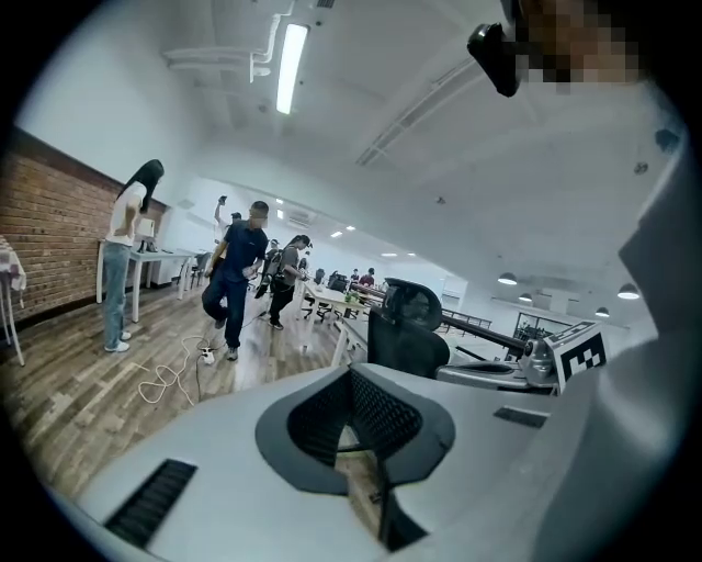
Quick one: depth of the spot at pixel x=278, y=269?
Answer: That's 2341mm.
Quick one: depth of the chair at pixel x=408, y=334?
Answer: That's 590mm.
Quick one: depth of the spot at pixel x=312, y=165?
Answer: That's 2570mm.
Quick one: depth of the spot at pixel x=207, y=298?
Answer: That's 1220mm.
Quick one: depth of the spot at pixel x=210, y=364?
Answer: That's 1123mm.
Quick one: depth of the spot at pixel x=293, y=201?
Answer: That's 2609mm.
